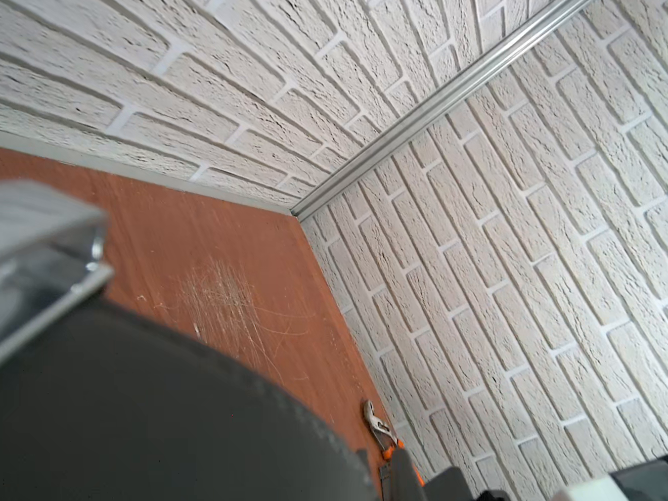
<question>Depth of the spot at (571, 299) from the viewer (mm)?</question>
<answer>551 millimeters</answer>
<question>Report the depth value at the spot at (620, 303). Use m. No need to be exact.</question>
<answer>0.51 meters</answer>
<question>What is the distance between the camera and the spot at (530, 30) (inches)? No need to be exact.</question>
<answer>24 inches</answer>
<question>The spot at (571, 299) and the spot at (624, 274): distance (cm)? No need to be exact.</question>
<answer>9 centimeters</answer>
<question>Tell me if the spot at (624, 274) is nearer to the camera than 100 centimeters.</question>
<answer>Yes</answer>
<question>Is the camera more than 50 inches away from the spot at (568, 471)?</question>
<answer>No</answer>
